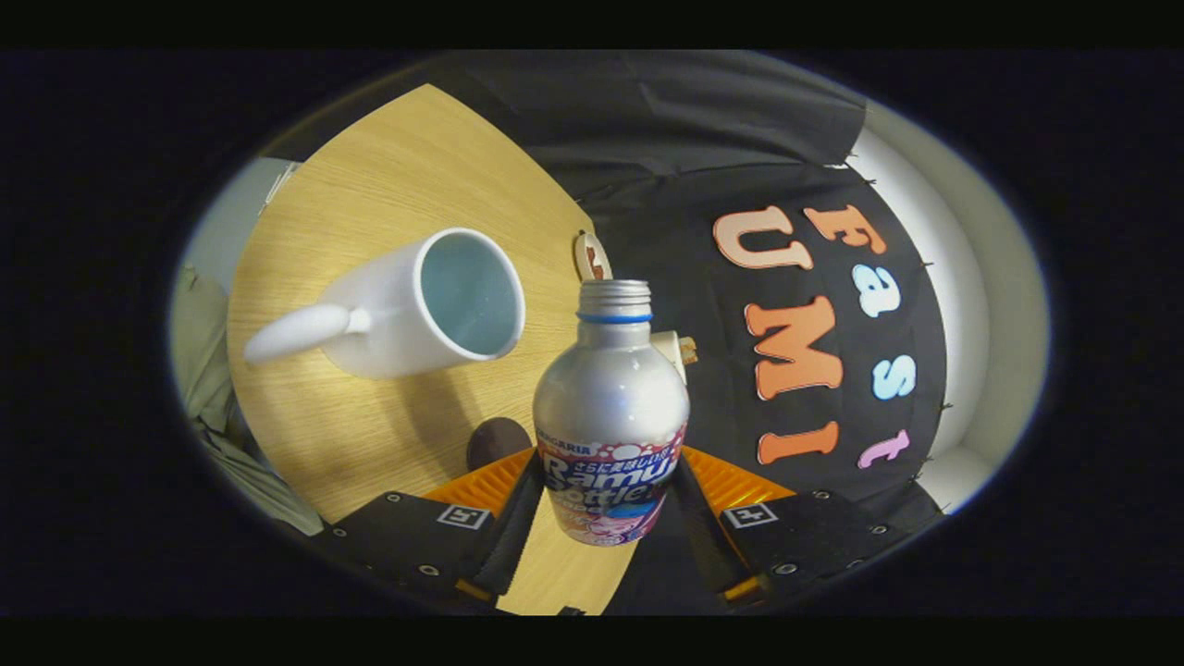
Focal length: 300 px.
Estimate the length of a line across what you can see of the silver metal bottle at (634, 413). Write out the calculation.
True size ≈ 6.1 cm
Opposite edges: (533, 413), (689, 413)
Size in the image = 689 − 533 = 156 px
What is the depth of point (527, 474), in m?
0.113
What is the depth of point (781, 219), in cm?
77.5
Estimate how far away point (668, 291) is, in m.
0.855
